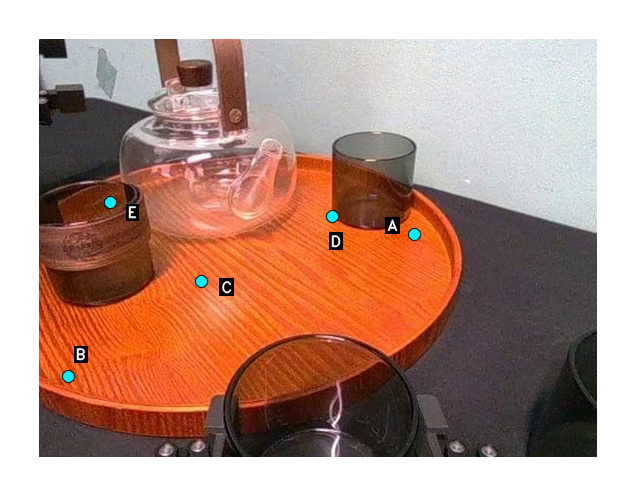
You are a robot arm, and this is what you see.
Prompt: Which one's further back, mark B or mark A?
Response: Mark A.

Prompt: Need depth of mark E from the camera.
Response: 12.3 inches.

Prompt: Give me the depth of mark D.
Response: 15.3 inches.

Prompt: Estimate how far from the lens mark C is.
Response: 12.1 inches.

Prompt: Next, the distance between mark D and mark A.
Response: 2.9 inches.

